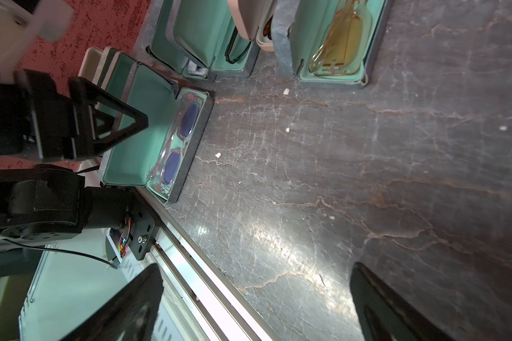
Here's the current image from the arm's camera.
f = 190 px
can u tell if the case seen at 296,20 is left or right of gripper right
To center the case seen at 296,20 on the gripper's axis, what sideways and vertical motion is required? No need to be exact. right: 3 cm, up: 12 cm
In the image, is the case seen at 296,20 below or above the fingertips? above
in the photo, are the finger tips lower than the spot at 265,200 yes
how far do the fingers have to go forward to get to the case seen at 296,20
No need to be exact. about 11 cm
